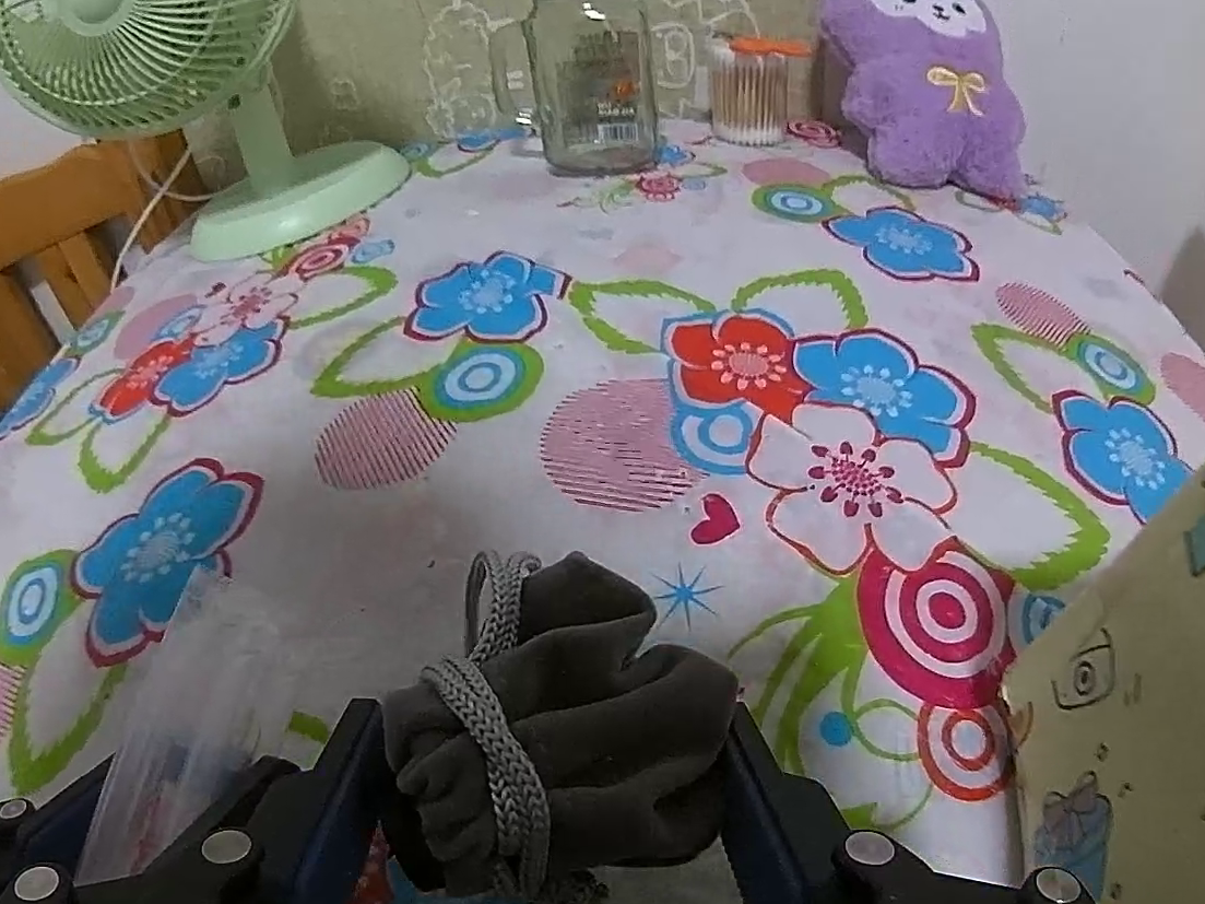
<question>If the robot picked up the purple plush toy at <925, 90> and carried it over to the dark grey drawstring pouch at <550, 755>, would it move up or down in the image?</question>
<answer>down</answer>
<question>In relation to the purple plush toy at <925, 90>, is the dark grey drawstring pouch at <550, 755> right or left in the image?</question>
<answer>left</answer>
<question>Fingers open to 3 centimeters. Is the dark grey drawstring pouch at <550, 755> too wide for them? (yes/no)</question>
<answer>yes</answer>
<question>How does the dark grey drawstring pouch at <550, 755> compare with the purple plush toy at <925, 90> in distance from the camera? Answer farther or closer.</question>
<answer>closer</answer>
